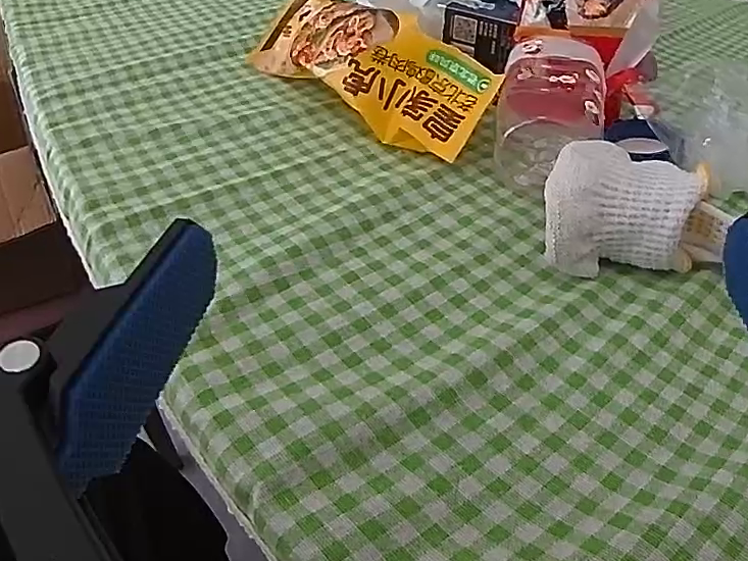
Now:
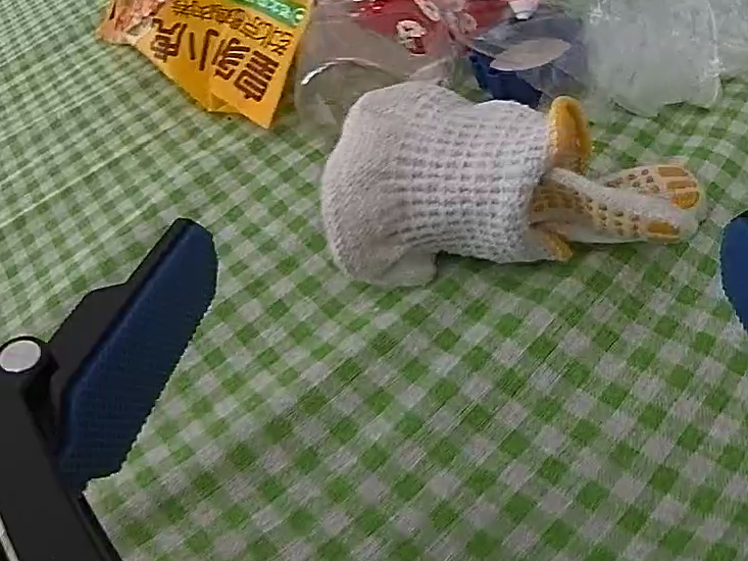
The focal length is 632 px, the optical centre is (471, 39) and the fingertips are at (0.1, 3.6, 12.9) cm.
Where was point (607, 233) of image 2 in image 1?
[717, 254]
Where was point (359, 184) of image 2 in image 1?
[578, 195]
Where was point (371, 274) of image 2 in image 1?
[567, 262]
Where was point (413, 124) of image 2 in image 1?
[610, 165]
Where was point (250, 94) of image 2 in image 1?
[436, 135]
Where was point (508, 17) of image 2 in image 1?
[631, 117]
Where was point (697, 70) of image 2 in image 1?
out of view
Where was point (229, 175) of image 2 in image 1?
[416, 192]
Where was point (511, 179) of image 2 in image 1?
[678, 204]
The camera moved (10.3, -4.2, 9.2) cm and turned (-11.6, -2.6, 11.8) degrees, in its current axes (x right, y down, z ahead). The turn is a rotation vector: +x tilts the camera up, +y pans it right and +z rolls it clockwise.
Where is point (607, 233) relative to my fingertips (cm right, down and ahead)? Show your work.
Match in image 1: (717, 254)
Lens distortion: too large to triangulate
Estimated depth ≈ 18.9 cm
Right of the camera ≈ 4.3 cm
Down from the camera ≈ 6.1 cm
Offset = (right, down, depth) - fingertips = (4.3, 6.1, 18.9) - (0.1, 3.6, 12.9) = (4.2, 2.5, 6.0) cm
Between the fingers? no
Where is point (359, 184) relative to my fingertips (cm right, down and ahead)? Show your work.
Match in image 1: (578, 195)
Lens distortion: small
With the camera's turn undone = (578, 195) rotated by (11.6, 2.6, -11.8) degrees = (621, 38)
Shift in x = 621 - 359 = 262 px
Pixels from centre = 621 - 471 = 150 px
Depth = (focal length * move right - pixels from centre * move ahead) / shift = (632 * 10.3 - 150 * 9.2) / 262 = (6509.6 - 1380) / 262 = 5129.6 / 262 = 19.6 cm
Right of the camera ≈ -3.6 cm
Down from the camera ≈ 4.6 cm
Offset = (right, down, depth) - fingertips = (-3.6, 4.6, 19.6) - (0.1, 3.6, 12.9) = (-3.7, 1.0, 6.7) cm
Between the fingers? no
